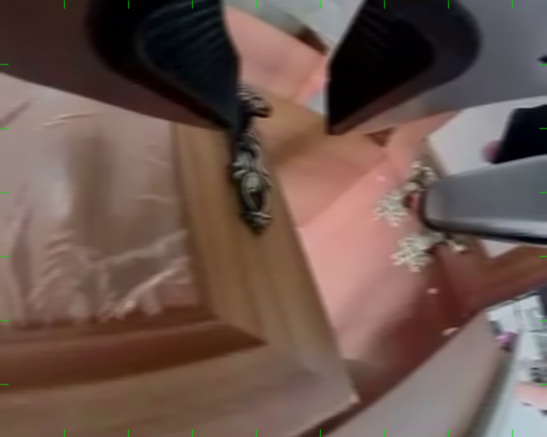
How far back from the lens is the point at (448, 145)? Depth: 28.8 centimetres.
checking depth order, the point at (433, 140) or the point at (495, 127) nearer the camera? The point at (495, 127) is closest.
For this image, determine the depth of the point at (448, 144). Roughly 28.8 centimetres.
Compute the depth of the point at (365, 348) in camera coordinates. Approximately 38.0 centimetres.
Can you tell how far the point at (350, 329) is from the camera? It's roughly 41.1 centimetres from the lens.
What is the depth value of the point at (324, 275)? Depth: 47.6 centimetres.
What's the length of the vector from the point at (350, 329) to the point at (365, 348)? 4.3 centimetres or so.
